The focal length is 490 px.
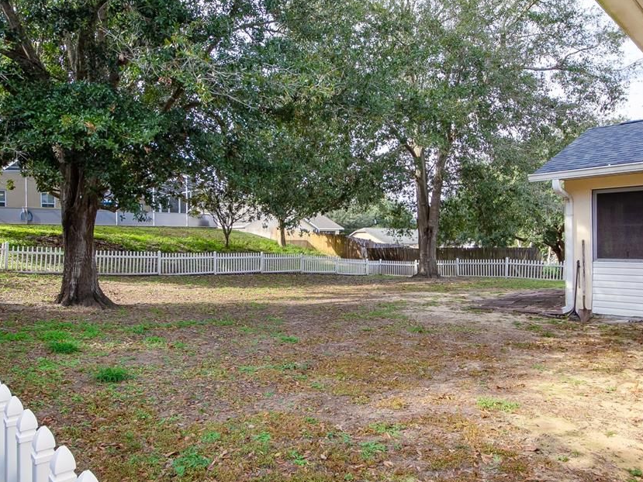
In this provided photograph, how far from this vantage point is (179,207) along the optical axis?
99.5ft

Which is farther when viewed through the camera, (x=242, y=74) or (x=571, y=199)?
(x=571, y=199)

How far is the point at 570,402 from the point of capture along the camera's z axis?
15.2 ft

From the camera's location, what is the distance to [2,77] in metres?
7.19

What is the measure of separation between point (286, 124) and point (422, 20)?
764 cm

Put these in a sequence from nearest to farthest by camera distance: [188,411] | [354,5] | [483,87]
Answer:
1. [188,411]
2. [354,5]
3. [483,87]

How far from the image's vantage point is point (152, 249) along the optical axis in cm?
1992

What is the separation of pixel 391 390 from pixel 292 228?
19.9 metres

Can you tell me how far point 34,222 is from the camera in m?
24.9

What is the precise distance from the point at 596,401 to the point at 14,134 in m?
8.08

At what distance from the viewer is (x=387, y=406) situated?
4.48 m

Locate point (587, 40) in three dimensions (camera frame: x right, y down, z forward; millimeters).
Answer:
(8878, -6703, 16696)

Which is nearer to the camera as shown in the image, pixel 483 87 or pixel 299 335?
pixel 299 335

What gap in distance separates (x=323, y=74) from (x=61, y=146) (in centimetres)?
431

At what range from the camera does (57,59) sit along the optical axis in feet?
37.1

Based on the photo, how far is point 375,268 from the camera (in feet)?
73.7

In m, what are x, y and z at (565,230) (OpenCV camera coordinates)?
(4.69, -0.20, 9.64)

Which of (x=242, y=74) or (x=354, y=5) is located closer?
(x=242, y=74)

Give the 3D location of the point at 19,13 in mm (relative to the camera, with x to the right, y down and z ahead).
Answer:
(-5433, -4088, 8666)

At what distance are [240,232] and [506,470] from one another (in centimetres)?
2951

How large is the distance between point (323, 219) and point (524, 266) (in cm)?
2852

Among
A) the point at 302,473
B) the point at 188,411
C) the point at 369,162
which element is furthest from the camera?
the point at 369,162

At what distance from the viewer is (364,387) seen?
16.5 feet
